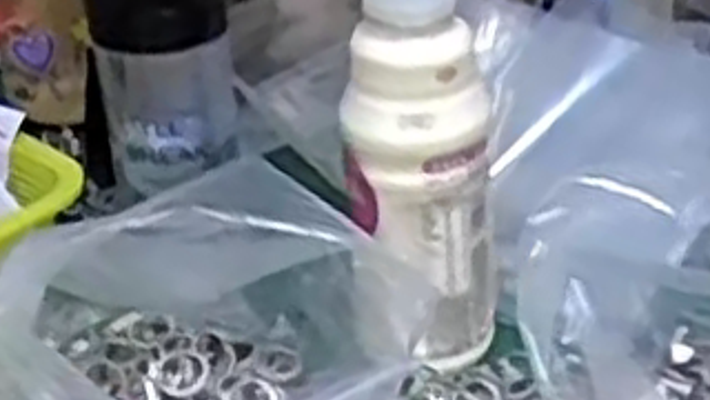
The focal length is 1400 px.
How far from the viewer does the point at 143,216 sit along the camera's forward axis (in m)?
0.56

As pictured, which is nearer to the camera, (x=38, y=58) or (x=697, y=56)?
(x=697, y=56)

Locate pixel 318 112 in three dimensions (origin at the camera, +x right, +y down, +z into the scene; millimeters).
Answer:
(-24, -57, 920)

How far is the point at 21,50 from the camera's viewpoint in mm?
876

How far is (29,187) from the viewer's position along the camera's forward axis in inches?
27.87

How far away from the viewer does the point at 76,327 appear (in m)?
0.68

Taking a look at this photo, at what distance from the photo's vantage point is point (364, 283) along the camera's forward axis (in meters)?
0.59

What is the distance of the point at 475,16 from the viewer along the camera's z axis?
0.78 metres

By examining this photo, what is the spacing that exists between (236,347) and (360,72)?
14.1cm

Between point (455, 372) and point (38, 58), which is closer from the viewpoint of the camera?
point (455, 372)

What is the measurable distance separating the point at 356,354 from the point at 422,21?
0.16m

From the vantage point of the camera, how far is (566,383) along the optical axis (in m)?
0.52

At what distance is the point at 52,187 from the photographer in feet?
2.29

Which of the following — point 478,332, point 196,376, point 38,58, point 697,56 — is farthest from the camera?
point 38,58

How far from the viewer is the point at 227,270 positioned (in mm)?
586

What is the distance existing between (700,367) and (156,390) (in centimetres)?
23.7

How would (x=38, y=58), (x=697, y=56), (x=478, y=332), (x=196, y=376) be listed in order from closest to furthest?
(x=196, y=376) → (x=478, y=332) → (x=697, y=56) → (x=38, y=58)

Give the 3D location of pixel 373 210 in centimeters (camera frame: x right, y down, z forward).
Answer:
(0.8, 0.4, 62.0)

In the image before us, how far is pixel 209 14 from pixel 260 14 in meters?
0.28

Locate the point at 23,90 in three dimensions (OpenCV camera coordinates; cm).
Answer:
(-20.7, -6.9, 89.0)

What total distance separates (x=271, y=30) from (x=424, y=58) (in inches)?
15.18

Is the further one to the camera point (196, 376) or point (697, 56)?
point (697, 56)

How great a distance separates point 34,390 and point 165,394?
0.277 ft
